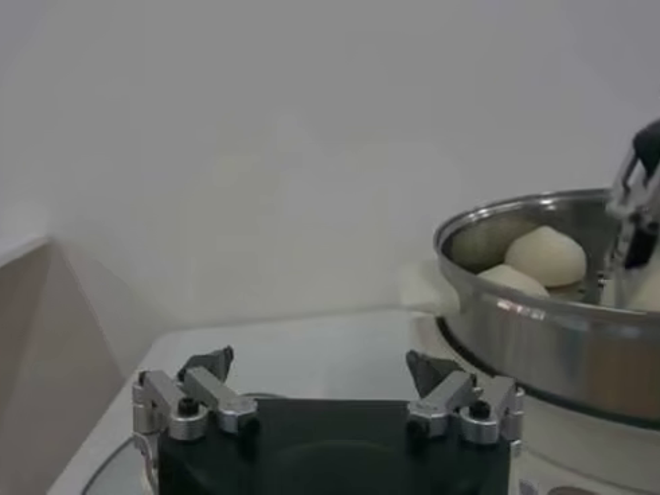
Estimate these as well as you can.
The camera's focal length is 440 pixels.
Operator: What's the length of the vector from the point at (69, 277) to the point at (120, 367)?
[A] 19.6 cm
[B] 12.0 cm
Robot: A
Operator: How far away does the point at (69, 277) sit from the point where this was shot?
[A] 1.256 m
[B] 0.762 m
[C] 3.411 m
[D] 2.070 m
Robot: B
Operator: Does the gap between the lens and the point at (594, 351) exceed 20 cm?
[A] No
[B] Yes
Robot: B
